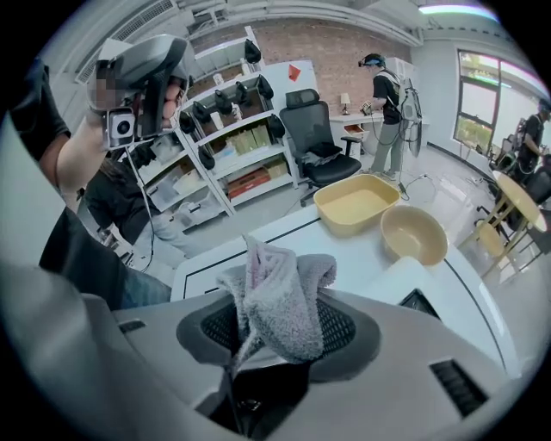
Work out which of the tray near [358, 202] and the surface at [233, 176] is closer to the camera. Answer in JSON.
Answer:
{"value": "tray near [358, 202]"}
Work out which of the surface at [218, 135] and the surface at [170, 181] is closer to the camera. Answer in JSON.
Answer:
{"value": "surface at [218, 135]"}
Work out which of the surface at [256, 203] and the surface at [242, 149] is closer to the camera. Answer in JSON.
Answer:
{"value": "surface at [242, 149]"}
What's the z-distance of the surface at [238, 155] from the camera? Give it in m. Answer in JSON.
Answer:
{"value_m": 1.60}
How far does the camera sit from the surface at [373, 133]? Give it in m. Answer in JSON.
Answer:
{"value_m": 1.81}
